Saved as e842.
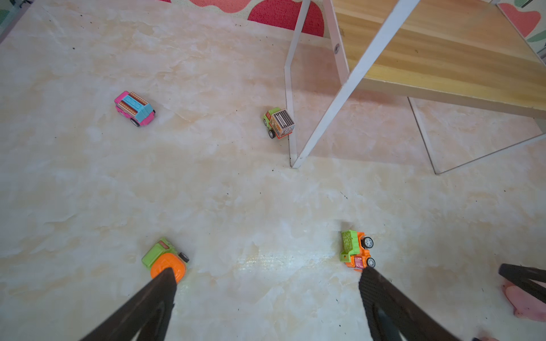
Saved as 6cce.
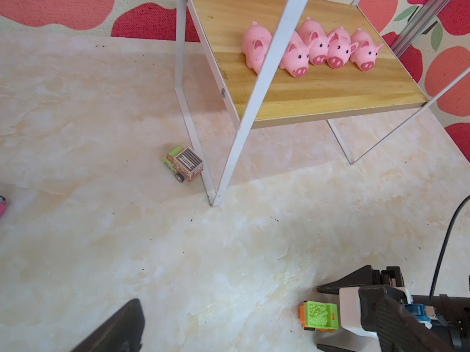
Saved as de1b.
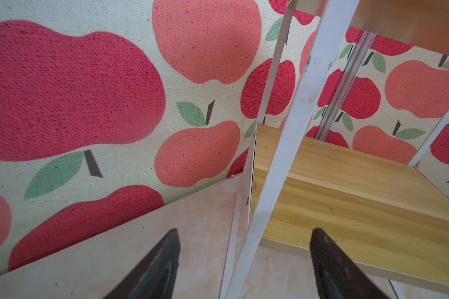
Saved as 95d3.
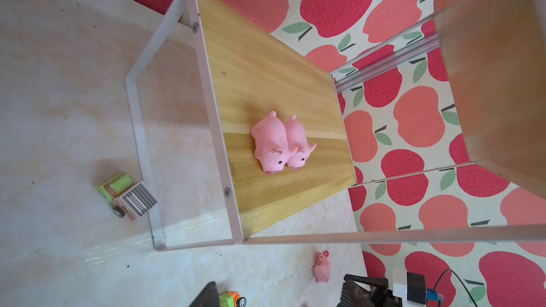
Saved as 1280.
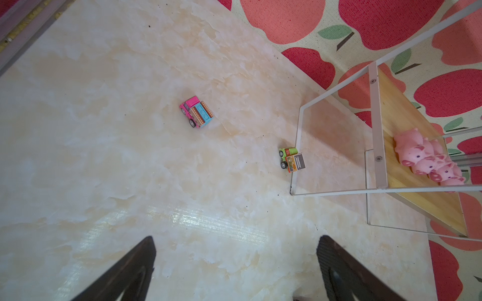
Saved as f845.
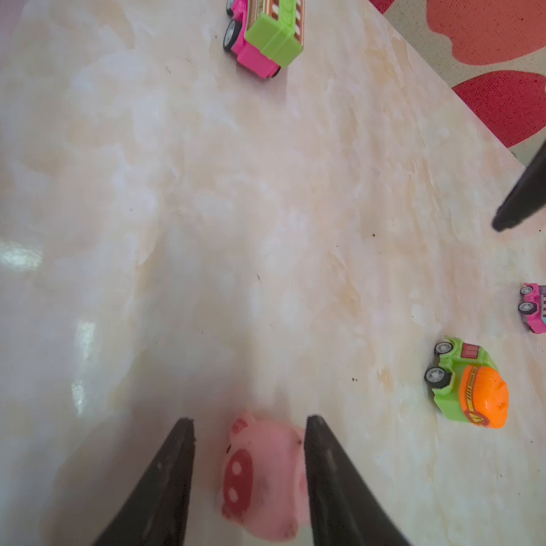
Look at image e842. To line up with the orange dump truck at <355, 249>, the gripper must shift right.
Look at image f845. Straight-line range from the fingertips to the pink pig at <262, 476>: 1.4 cm.
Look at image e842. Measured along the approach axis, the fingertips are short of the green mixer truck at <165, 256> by 7.1 cm.
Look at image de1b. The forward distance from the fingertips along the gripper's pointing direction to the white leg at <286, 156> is 2.7 cm.
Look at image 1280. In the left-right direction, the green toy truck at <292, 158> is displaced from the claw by 10.8 cm to the right.
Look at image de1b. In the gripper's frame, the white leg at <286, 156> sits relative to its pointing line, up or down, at 2.8 cm up.
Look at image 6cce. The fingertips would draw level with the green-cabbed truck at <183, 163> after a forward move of 21.8 cm.
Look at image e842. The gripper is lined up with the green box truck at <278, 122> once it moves 1.8 cm to the right and 1.6 cm up.
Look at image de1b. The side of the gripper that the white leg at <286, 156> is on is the right.
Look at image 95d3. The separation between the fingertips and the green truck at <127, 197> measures 19.8 cm.
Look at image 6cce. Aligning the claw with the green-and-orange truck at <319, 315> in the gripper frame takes 7.2 cm to the right and 18.1 cm down.
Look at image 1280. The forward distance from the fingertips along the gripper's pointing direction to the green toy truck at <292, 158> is 21.7 cm.
